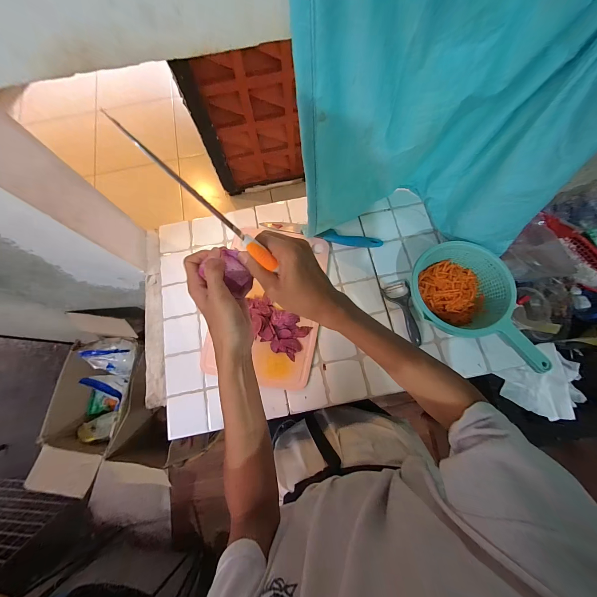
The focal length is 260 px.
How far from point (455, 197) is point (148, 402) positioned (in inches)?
30.38

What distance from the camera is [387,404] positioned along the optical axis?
0.796 metres

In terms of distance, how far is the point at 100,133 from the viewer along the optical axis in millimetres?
1968

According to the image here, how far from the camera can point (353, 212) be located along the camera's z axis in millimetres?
576

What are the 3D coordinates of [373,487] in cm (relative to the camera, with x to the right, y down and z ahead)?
(10.3, 25.8, 34.8)

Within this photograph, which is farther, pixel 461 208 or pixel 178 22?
pixel 461 208

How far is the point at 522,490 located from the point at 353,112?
1.421ft

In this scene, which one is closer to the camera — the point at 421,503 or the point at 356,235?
the point at 421,503

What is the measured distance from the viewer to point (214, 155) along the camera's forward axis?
1428 mm

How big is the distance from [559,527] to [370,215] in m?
0.580

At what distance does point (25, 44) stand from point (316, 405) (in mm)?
590

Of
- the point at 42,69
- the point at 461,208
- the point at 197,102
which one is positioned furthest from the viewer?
the point at 197,102

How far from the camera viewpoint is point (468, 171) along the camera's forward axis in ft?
1.543

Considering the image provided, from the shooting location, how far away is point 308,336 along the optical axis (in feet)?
1.810

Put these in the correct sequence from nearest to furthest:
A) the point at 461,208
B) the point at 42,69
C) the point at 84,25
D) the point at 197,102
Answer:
the point at 84,25
the point at 42,69
the point at 461,208
the point at 197,102

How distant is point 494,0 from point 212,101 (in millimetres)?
1280

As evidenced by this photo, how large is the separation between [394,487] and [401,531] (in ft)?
0.226

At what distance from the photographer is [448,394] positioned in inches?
12.37

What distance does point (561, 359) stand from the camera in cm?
67.9

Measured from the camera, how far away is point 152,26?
0.695 feet

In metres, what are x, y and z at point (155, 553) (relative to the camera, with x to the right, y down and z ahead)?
(-0.666, 1.184, 1.186)

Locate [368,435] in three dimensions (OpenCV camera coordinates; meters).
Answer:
(0.130, 0.257, 0.479)

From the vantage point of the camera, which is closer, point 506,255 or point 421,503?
point 421,503
